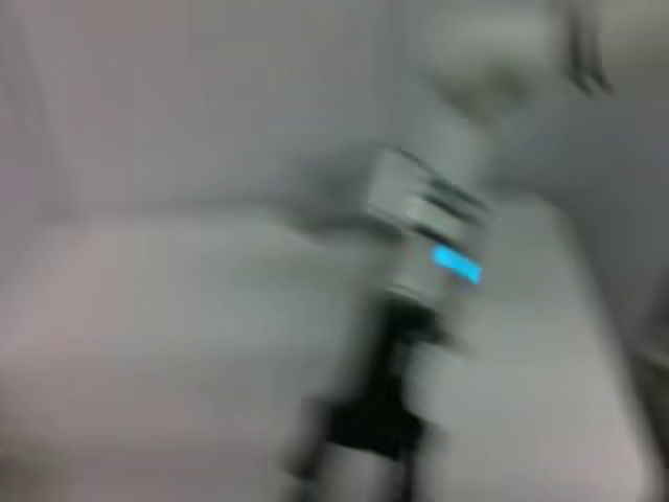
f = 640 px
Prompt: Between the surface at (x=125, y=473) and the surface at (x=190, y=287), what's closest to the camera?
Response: the surface at (x=125, y=473)

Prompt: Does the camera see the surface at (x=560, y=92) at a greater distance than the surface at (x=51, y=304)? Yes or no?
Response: yes

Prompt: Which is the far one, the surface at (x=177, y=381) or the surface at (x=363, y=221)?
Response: the surface at (x=363, y=221)

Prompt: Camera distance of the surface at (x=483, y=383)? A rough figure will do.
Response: 20 inches

